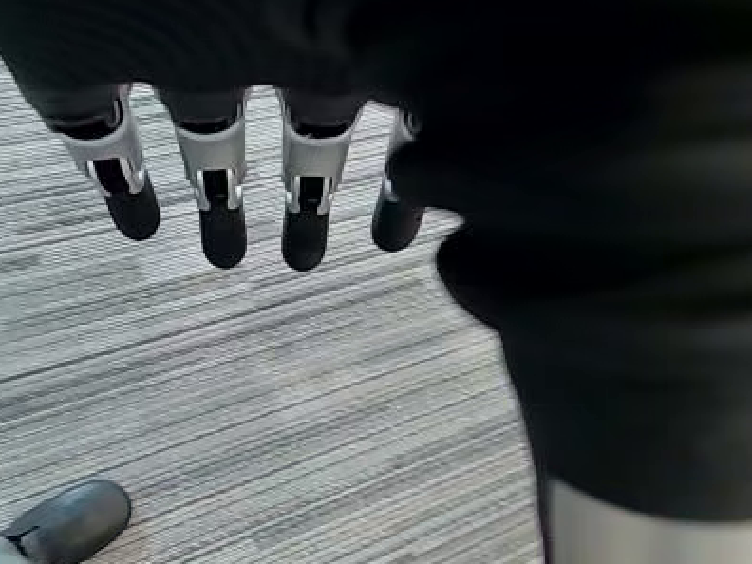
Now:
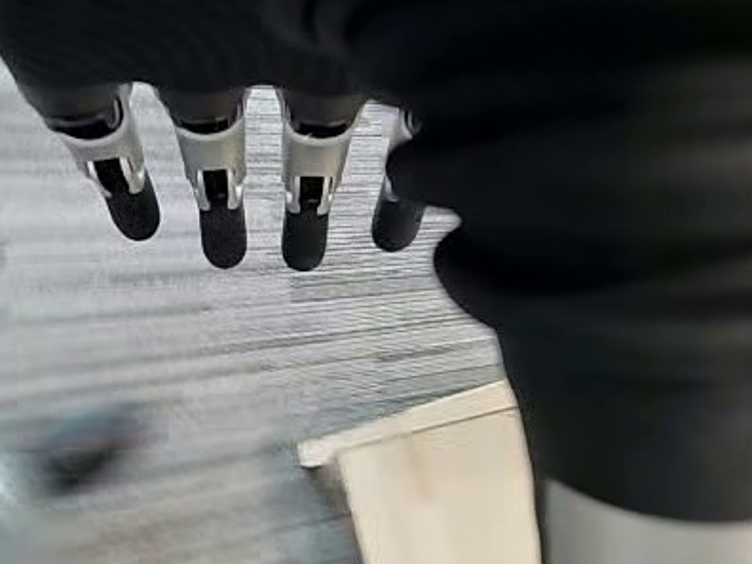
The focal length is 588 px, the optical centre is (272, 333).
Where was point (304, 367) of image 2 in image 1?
hidden
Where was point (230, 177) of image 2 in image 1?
on the gripper
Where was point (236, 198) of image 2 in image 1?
on the gripper
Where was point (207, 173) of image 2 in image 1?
on the gripper
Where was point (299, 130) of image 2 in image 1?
on the gripper
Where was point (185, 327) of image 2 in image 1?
hidden
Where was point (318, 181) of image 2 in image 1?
on the gripper
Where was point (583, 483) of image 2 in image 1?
on the gripper
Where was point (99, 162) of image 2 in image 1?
on the gripper
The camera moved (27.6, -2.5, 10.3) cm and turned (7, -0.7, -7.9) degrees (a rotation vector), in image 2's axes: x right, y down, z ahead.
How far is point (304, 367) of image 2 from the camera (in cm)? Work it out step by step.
Same point in image 1: hidden, so can't triangulate
Estimated depth ~ 63.6 cm
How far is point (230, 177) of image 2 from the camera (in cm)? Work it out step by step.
Same point in image 1: it moves with the camera, so can't triangulate
Estimated depth ~ 16.6 cm
